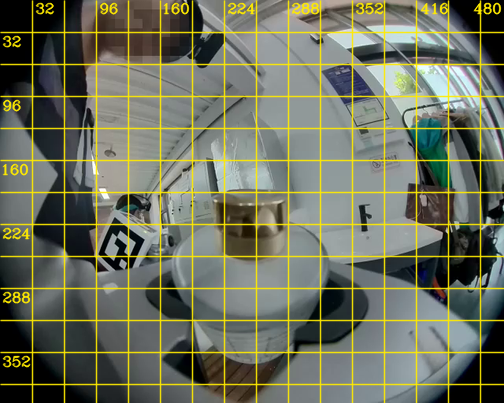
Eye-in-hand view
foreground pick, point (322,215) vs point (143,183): point (322,215)
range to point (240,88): 39.6 inches
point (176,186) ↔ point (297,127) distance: 52.2 inches
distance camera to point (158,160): 81.1 inches
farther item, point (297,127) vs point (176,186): point (176,186)
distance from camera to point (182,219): 43.8 inches
